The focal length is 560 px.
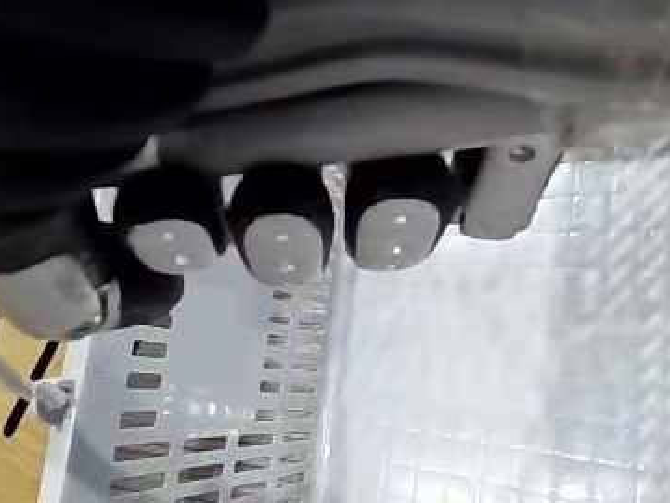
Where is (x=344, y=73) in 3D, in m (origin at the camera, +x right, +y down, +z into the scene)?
(0.001, -0.021, 0.070)

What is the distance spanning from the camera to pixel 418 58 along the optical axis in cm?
6.6

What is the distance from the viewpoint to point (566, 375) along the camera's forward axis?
0.310 m

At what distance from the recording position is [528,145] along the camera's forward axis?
0.080 m

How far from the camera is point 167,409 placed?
0.247 m

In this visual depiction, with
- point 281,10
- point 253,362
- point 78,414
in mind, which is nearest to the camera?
point 281,10

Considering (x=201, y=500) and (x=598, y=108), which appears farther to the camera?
(x=201, y=500)

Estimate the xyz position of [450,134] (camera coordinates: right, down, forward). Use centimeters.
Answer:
(1.5, -1.5, 7.5)

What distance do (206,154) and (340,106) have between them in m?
0.022

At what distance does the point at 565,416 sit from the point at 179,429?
201mm

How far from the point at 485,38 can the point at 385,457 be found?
12.32 inches

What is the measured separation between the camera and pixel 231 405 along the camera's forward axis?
0.924 feet

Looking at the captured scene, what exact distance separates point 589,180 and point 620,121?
26.9cm

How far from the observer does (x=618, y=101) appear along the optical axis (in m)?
0.065

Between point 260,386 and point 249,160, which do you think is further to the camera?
point 260,386

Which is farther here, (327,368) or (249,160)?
(327,368)

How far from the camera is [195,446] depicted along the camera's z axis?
262mm

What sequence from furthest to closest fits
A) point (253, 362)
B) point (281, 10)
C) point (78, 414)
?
point (253, 362), point (78, 414), point (281, 10)

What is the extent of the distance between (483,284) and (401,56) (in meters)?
0.282

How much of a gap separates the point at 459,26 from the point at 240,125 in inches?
1.21

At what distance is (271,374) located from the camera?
12.10 inches

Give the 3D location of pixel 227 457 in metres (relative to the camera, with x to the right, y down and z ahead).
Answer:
(-0.055, 0.107, 0.279)

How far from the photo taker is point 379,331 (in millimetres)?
355
